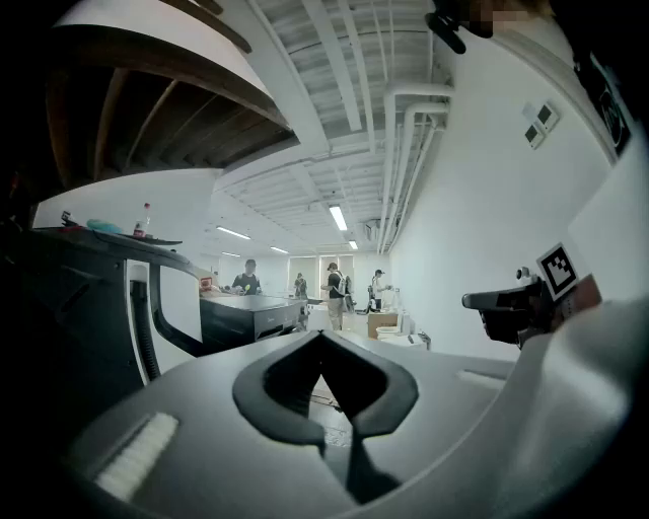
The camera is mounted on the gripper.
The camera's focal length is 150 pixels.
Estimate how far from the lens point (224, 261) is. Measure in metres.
~4.53 m
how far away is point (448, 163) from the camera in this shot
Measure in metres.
~1.03 m
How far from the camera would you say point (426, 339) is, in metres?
~1.68 m
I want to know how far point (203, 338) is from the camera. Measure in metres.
~0.71 m
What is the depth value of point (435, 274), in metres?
~1.61 m
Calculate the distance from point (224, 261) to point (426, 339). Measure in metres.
~5.48 m
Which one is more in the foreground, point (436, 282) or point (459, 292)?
point (459, 292)
